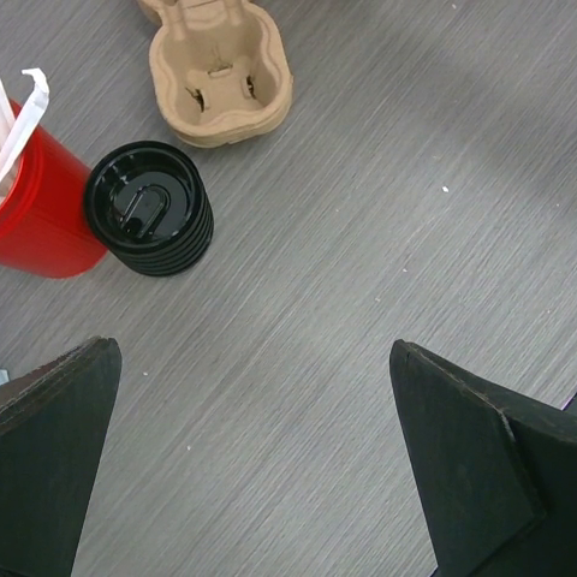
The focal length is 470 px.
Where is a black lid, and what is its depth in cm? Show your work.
Location: (147, 203)
Endpoints: (103, 158), (200, 255)
Size in pixels = √((200 - 103)² + (255 - 158)²) = 137 px
Real size ≈ 10.3 cm
Distance from the camera = focal length × real size / size in pixels = 470 × 10.3 / 137 = 35.3 cm
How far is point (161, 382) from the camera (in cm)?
40.6
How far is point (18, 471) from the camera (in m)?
0.09
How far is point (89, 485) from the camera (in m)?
0.12
